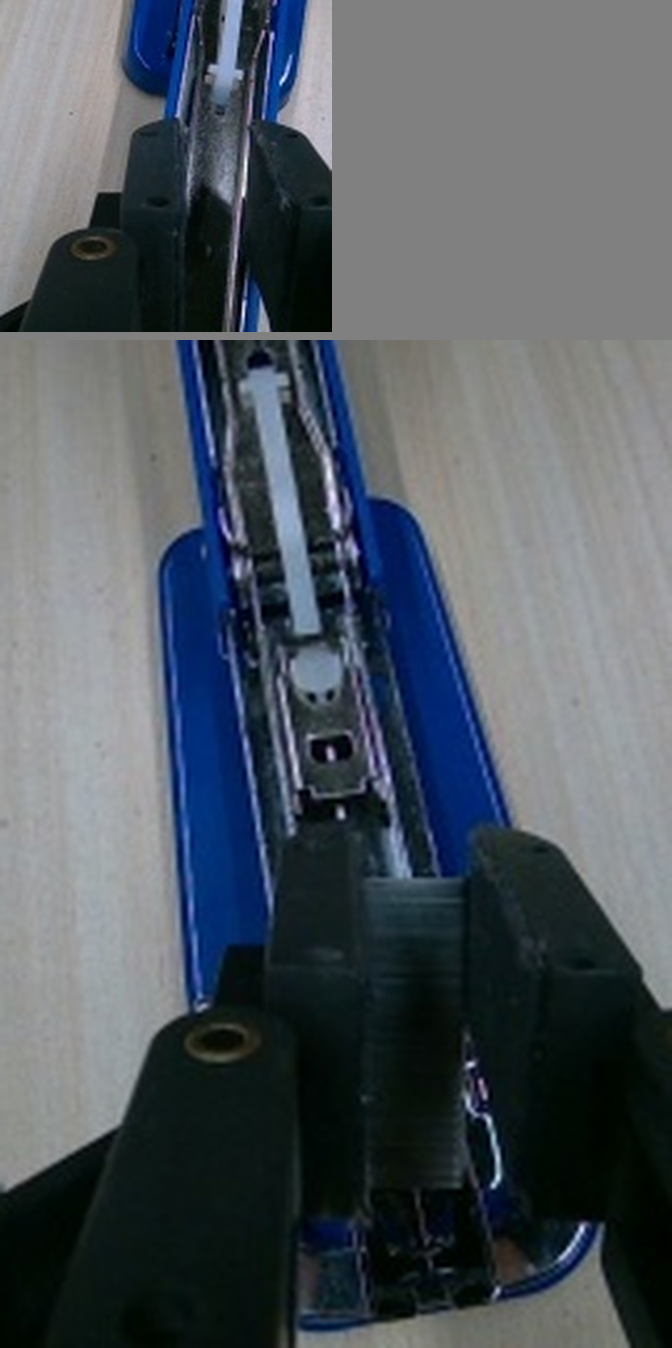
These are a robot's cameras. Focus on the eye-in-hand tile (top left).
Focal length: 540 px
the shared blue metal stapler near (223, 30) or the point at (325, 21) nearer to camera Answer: The shared blue metal stapler near (223, 30)
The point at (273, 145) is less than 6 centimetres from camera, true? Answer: No
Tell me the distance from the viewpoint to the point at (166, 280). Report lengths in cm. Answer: About 7.9 centimetres
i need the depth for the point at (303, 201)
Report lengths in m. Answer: About 0.077 metres
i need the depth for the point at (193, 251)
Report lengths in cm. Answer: About 9.5 centimetres
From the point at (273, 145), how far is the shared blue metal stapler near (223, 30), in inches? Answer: About 1.7 inches
